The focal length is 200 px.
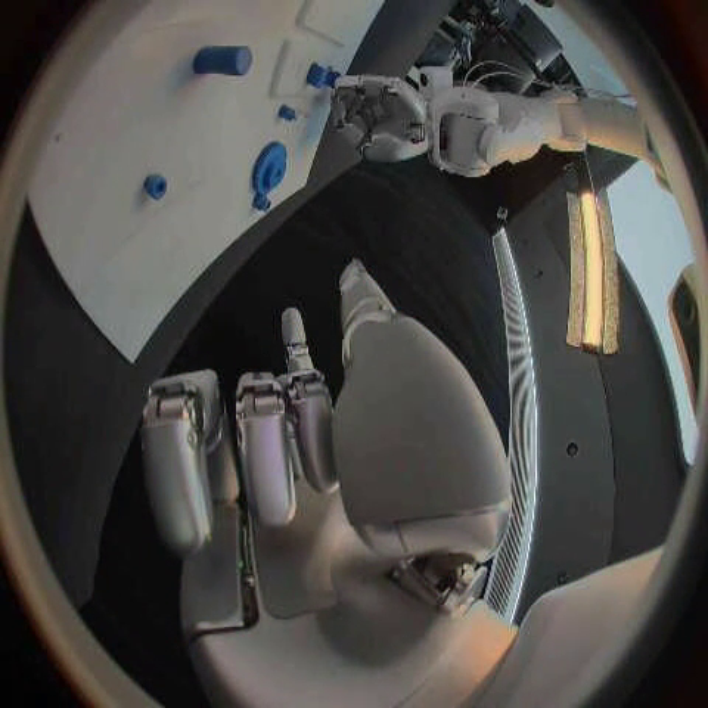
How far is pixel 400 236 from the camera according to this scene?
114.9 centimetres

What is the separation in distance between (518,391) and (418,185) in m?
1.739

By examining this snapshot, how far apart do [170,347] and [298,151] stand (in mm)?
300

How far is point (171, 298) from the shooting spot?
0.554ft

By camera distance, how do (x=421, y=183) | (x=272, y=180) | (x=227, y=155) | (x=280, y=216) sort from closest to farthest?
(x=227, y=155) < (x=272, y=180) < (x=280, y=216) < (x=421, y=183)

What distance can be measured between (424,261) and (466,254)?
80.7cm

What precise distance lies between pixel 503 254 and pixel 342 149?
278.3 cm

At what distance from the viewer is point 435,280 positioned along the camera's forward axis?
3.827ft

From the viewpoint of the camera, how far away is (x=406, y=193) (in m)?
1.430

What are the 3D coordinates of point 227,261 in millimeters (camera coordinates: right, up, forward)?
(-186, 114, 263)

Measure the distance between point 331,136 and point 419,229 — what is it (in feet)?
3.947

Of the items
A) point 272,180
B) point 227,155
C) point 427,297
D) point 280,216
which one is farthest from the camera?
point 427,297

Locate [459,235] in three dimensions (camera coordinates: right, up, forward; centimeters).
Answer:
(110.2, 94.5, 167.4)

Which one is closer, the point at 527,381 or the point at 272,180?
the point at 272,180

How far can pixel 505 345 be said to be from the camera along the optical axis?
142.7 cm

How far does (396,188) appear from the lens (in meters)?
1.386

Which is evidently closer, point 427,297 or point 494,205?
point 427,297

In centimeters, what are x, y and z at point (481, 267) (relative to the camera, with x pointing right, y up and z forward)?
(135.3, 70.3, 169.7)

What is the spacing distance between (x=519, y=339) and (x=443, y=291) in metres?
0.953

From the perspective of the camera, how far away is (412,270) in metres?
1.082

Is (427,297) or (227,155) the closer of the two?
(227,155)

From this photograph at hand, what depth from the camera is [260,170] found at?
7.34 inches

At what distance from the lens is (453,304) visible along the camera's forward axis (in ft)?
3.884
